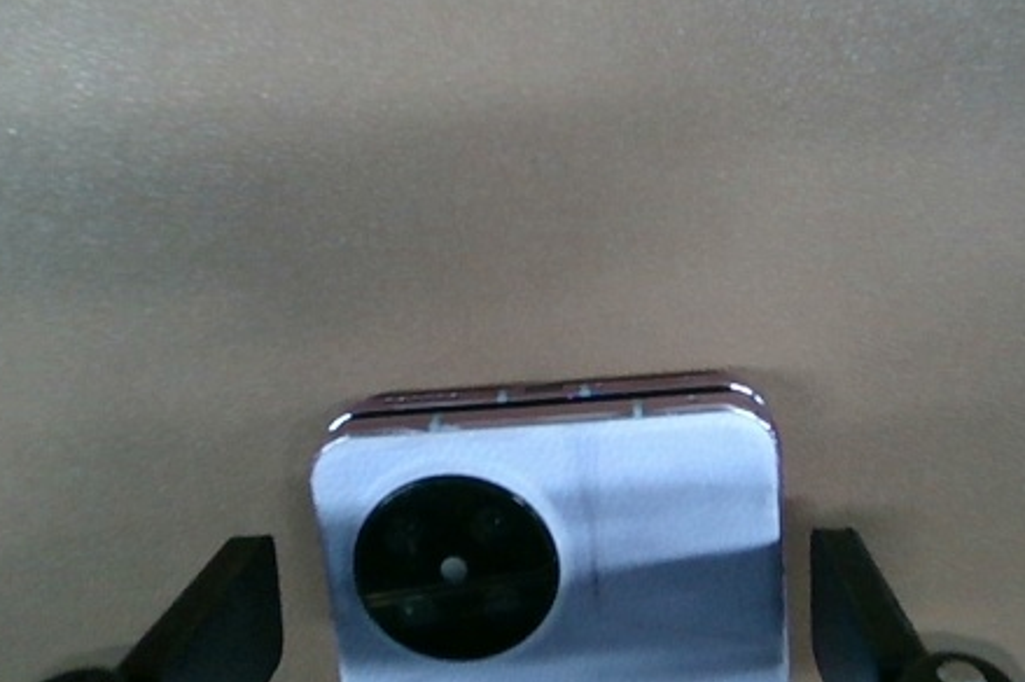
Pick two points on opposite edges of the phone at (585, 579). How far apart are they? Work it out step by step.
True size ≈ 7.0 cm
Edges: (329, 589), (782, 572)
Apparent size = √((782 − 329)² + (589 − 572)²) = 453 px
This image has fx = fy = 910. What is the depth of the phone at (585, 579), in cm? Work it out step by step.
Depth = focal length × true size / apparent size = 910 × 7.0 / 453 = 14.1 cm
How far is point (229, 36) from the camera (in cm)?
14.0
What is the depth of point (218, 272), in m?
0.147
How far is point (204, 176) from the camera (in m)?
0.144
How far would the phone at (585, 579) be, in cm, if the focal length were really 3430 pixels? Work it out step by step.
Depth = focal length × true size / apparent size = 3430 × 7.0 / 453 = 53.0 cm
